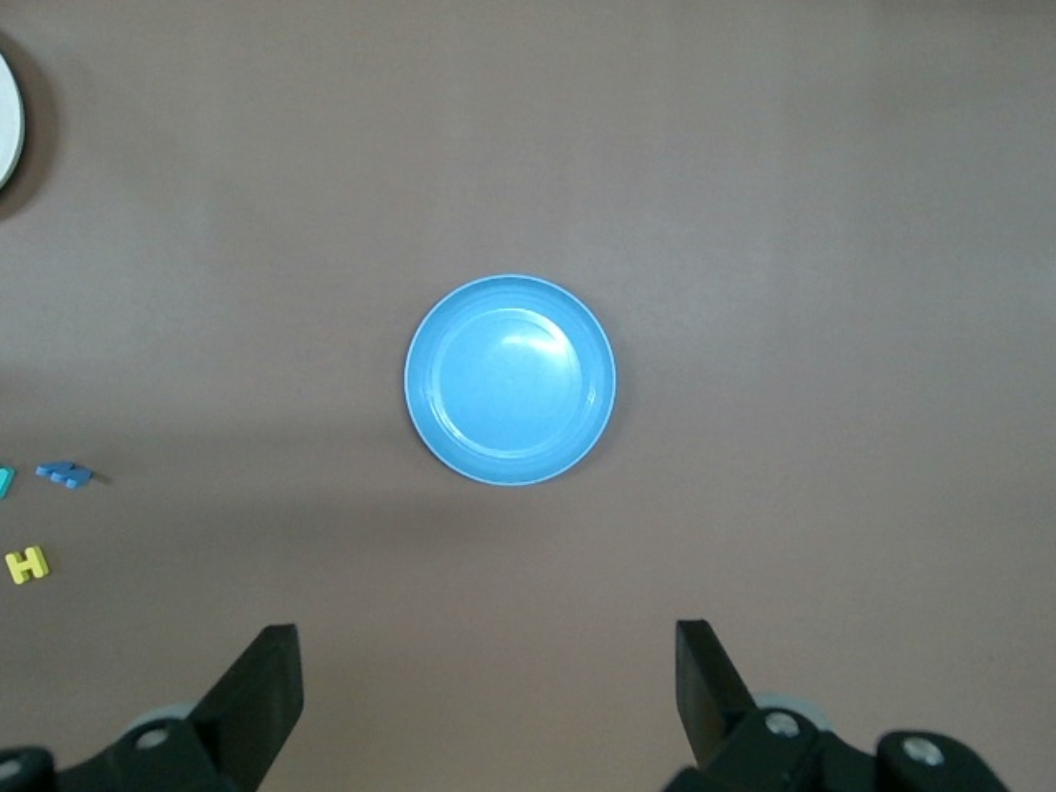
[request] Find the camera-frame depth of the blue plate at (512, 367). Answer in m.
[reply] Around 0.614m.
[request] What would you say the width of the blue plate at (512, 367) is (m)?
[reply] Around 0.198m.
